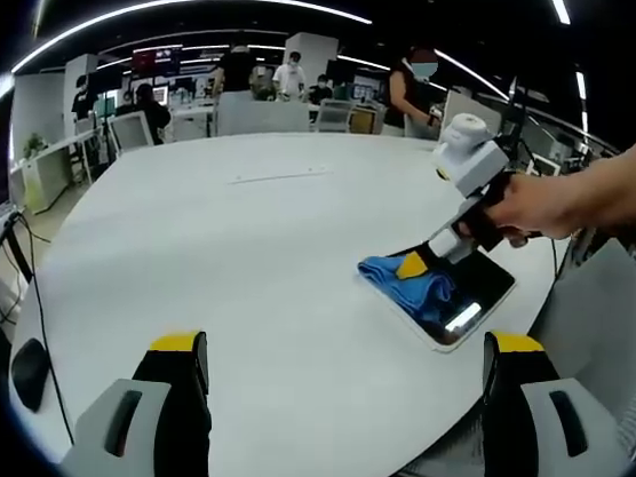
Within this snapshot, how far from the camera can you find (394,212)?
503mm

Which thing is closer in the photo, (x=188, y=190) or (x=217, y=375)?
(x=217, y=375)

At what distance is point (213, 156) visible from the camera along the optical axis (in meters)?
0.816

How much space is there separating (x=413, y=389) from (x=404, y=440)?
2.22 inches

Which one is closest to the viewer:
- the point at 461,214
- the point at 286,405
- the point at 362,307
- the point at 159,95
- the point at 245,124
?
the point at 286,405

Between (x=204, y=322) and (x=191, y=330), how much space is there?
0.061 feet

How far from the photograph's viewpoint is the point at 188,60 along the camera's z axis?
3.356 metres

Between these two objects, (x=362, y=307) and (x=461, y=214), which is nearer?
(x=461, y=214)

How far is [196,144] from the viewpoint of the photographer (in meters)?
0.997

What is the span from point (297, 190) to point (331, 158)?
325mm

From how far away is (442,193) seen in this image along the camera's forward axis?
2.093ft

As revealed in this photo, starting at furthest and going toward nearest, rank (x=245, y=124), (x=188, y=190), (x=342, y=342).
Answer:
(x=245, y=124) > (x=188, y=190) > (x=342, y=342)

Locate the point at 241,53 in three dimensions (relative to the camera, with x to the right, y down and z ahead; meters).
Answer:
(-0.769, -1.720, 1.705)

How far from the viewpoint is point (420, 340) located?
23.8 cm

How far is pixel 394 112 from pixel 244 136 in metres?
1.087

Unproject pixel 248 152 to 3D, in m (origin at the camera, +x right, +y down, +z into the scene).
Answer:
(-0.269, -0.324, 0.861)

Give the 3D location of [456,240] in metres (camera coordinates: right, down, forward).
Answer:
(0.135, 0.002, 0.209)

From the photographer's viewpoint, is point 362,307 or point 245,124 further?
point 245,124

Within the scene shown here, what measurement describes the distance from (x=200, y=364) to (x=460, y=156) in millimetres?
260

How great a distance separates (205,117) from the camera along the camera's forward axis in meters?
2.197

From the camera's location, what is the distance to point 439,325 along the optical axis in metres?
0.250

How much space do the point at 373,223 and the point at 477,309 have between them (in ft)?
0.815

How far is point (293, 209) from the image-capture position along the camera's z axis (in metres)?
0.479
